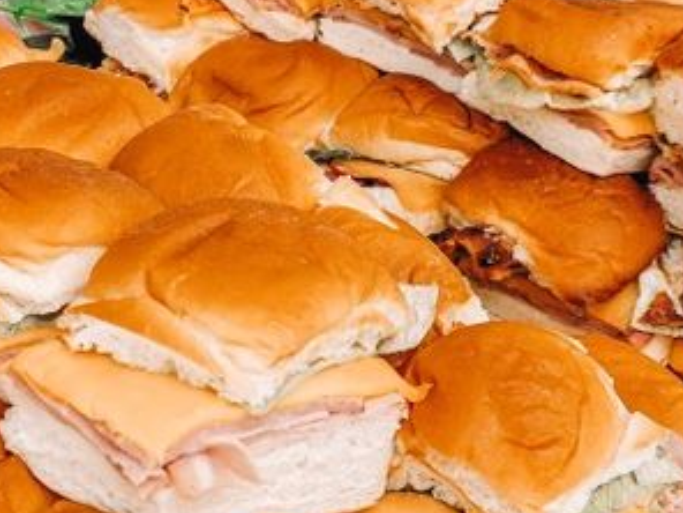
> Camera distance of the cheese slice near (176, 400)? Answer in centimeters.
43.8 centimeters
